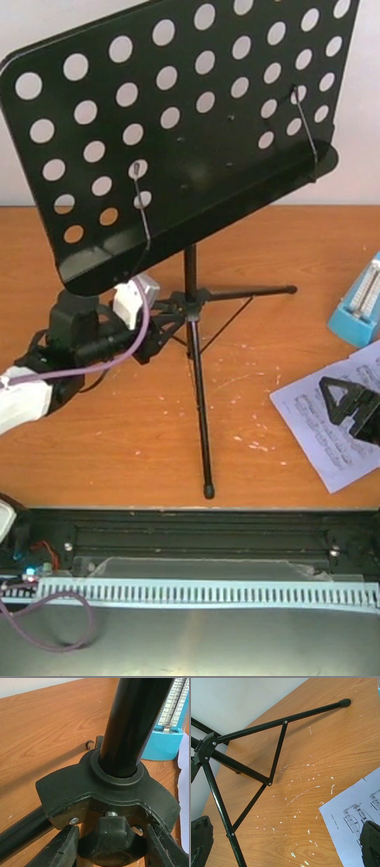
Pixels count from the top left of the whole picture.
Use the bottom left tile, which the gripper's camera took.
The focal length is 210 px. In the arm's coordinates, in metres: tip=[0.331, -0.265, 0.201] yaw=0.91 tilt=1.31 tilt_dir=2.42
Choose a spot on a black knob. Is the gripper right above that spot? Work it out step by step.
Black knob: pixel (111, 844)
Going straight down, the gripper lands at: (112, 838)
Error right in the image ≈ -0.003 m
Error up in the image ≈ -0.010 m
Image right, in the arm's axes = (cos(yaw), sin(yaw)) = (cos(0.91), sin(0.91)) = (0.614, 0.790)
Image up, in the arm's axes = (-sin(yaw), cos(yaw)) = (-0.790, 0.614)
Move = error right × image right + error up × image up = -0.003 × (0.614, 0.790) + (-0.010) × (-0.790, 0.614) = (0.006, -0.009) m
Goal = tip + move = (0.331, -0.265) + (0.006, -0.009) = (0.337, -0.274) m
Length of the move = √(0.006² + (-0.009)²) = 0.011 m
Lined up (within 0.02 m)? 0.011 < 0.02, so yes
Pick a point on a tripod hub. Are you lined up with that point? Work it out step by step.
Tripod hub: pixel (105, 792)
Going straight down, the gripper lands at: (112, 838)
Error right in the image ≈ -0.007 m
Error up in the image ≈ 0.010 m
Image right, in the arm's axes = (cos(yaw), sin(yaw)) = (cos(0.91), sin(0.91)) = (0.614, 0.790)
Image up, in the arm's axes = (-sin(yaw), cos(yaw)) = (-0.790, 0.614)
Move = error right × image right + error up × image up = -0.007 × (0.614, 0.790) + 0.010 × (-0.790, 0.614) = (-0.012, 0.001) m
Goal = tip + move = (0.331, -0.265) + (-0.012, 0.001) = (0.319, -0.264) m
Length of the move = √((-0.012)² + 0.001²) = 0.012 m
Lined up (within 0.02 m)? 0.012 < 0.02, so yes
